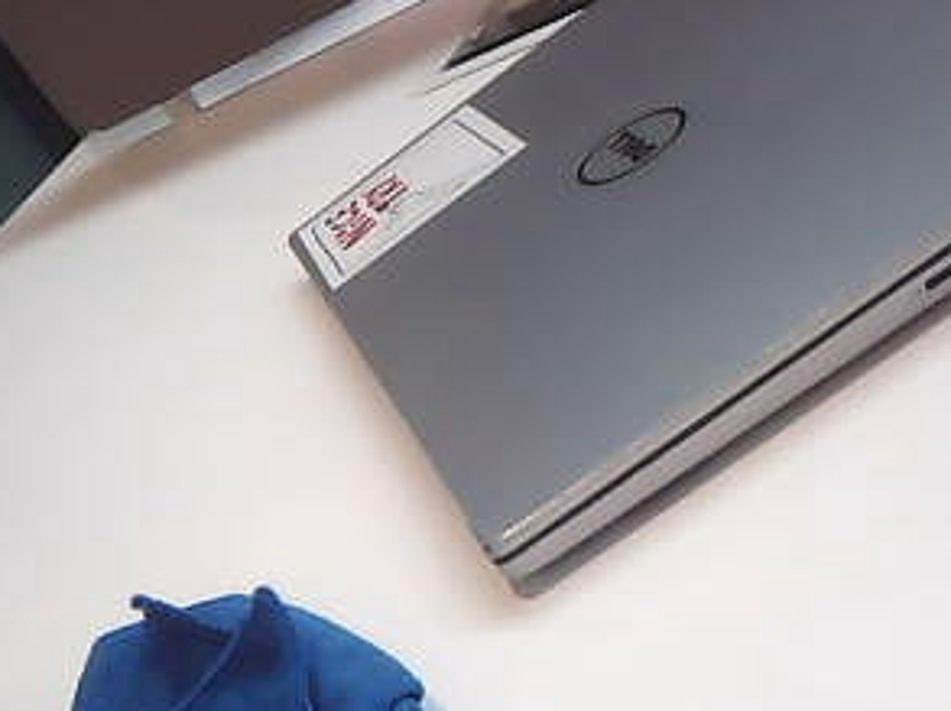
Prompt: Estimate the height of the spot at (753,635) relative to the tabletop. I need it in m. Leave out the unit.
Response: 0.000

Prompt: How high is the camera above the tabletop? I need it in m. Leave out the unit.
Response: 0.207

